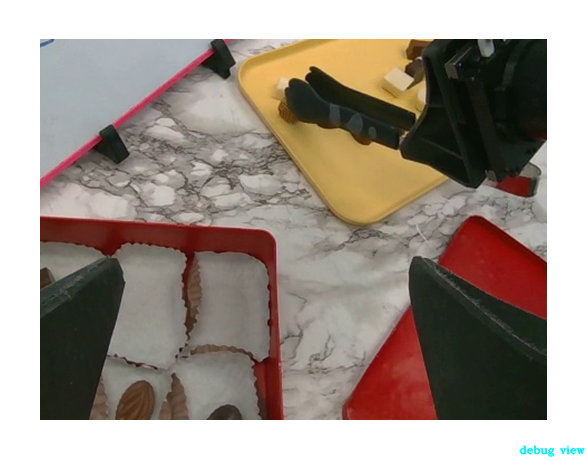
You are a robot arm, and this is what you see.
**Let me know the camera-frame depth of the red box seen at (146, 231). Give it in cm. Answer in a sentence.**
The distance from the camera to the red box seen at (146, 231) is 35.6 cm.

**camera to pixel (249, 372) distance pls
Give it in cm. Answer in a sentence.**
Along the camera's viewing axis, pixel (249, 372) is 36.2 cm out.

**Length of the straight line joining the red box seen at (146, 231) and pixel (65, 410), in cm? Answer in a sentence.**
The red box seen at (146, 231) and pixel (65, 410) sit about 25.6 cm from each other.

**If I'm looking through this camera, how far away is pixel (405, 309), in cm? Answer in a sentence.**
From where the picture was taken, pixel (405, 309) is about 42.9 cm away.

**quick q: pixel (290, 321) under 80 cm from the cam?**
Yes

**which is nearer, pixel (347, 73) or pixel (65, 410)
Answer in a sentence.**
Between pixel (65, 410) and pixel (347, 73), the nearer to the camera turns out to be pixel (65, 410).

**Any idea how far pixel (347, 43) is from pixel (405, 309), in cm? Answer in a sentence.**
distance from pixel (347, 43) to pixel (405, 309) is roughly 32.3 cm

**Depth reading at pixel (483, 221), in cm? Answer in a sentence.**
The depth of pixel (483, 221) is 48.4 cm.

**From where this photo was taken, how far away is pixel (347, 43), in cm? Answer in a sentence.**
The distance from the camera to pixel (347, 43) is 56.5 cm.

